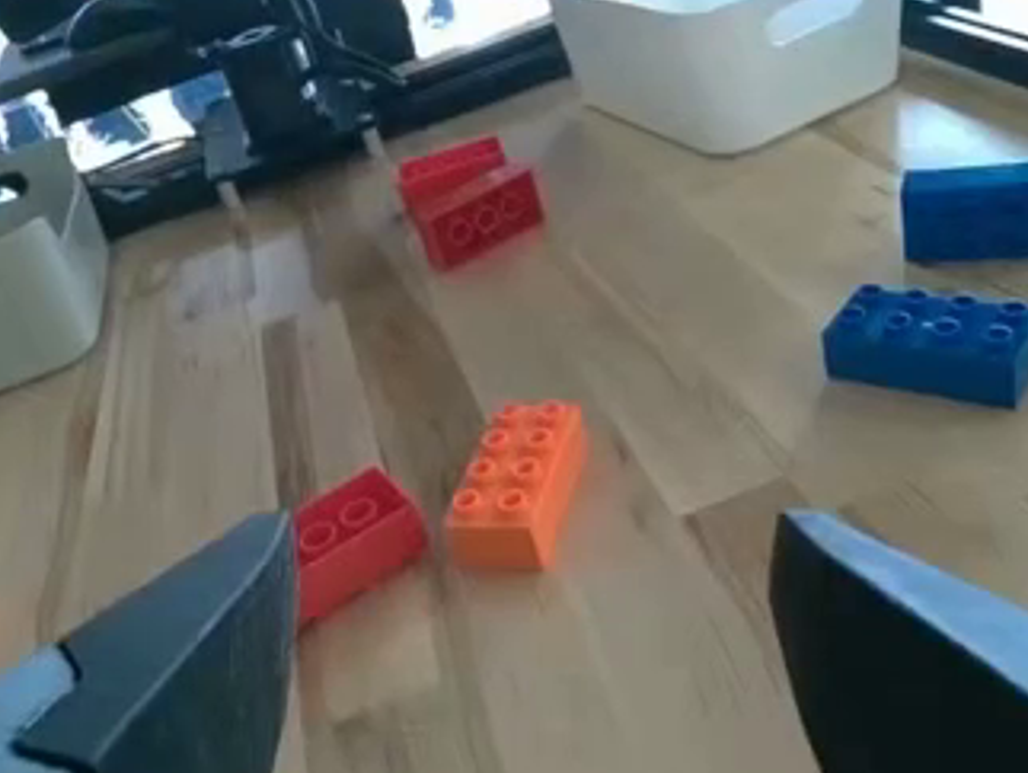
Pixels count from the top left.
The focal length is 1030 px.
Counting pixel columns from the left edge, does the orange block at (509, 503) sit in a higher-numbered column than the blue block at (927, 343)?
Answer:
no
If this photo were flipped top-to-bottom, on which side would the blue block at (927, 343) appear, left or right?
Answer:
right
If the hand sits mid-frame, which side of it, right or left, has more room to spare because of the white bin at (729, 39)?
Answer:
left
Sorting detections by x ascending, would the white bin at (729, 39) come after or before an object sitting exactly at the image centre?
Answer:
after
